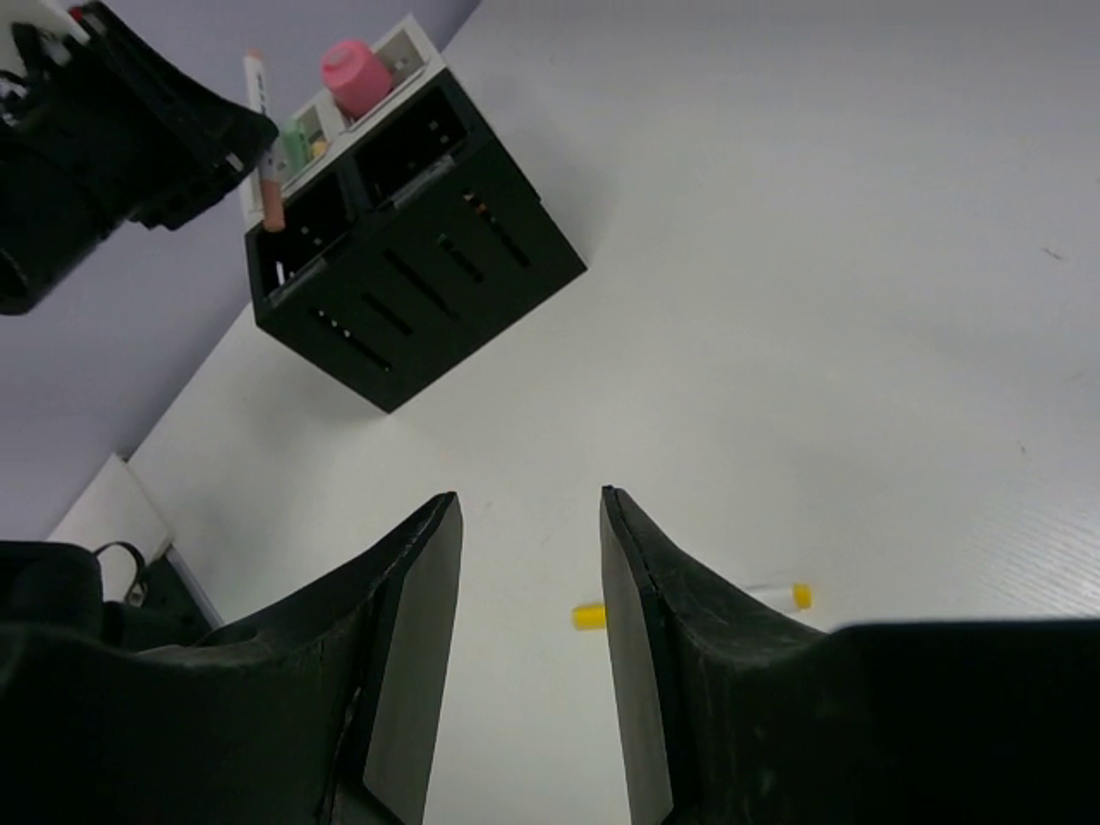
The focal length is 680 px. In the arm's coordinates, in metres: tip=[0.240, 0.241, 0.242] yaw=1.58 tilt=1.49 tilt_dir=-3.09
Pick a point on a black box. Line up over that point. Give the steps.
Black box: pixel (421, 244)
Going straight down, the gripper lands at: (771, 696)
Offset right in the picture ~ -0.139 m
Offset up in the picture ~ 0.259 m
Picture right, in the arm's axes = (cos(yaw), sin(yaw)) = (cos(1.58), sin(1.58)) = (-0.009, 1.000)
Picture up, in the arm's axes = (-sin(yaw), cos(yaw)) = (-1.000, -0.009)
Move = offset right * picture right + offset up * picture up = -0.139 * (-0.009, 1.000) + 0.259 * (-1.000, -0.009) = (-0.258, -0.141) m
Target = tip + move = (0.240, 0.241) + (-0.258, -0.141) = (-0.018, 0.100) m
Length of the move = sqrt((-0.258)**2 + (-0.141)**2) = 0.294 m
Lined up already (within 0.02 m)? 0.294 >= 0.02, so no
